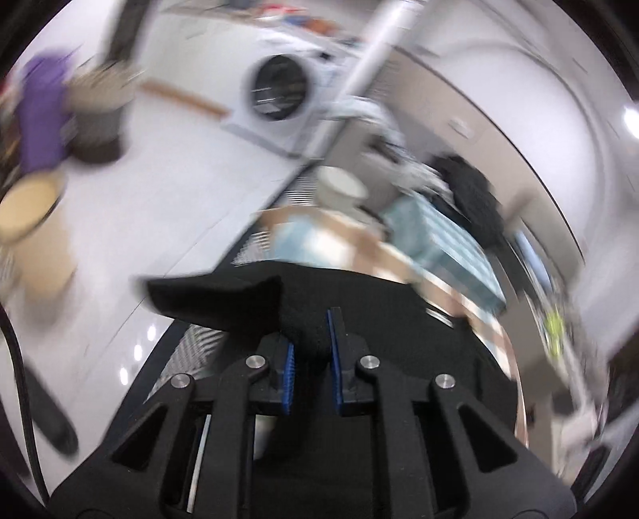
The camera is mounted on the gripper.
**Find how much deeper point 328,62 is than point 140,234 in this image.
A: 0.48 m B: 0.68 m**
A: 0.48 m

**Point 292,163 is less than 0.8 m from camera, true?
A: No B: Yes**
A: No

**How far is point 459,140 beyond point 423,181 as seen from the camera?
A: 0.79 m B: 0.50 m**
B: 0.50 m

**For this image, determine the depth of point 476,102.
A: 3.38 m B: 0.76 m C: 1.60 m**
C: 1.60 m

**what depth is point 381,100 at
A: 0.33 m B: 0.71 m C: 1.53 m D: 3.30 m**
C: 1.53 m

